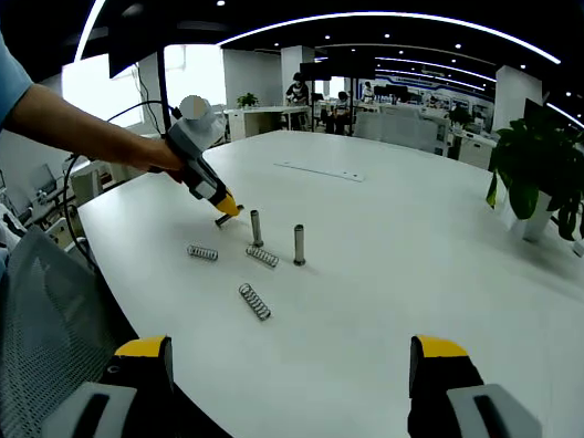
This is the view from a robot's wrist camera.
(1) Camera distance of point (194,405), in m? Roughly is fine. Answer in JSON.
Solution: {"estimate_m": 0.15}
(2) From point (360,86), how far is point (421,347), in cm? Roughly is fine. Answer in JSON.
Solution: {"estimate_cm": 665}
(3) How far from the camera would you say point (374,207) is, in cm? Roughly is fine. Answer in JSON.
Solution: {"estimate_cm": 46}
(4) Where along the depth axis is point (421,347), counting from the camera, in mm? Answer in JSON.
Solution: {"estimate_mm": 87}
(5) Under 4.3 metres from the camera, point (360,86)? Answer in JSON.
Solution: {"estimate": false}
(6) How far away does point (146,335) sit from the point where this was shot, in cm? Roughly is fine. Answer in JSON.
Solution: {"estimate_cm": 20}
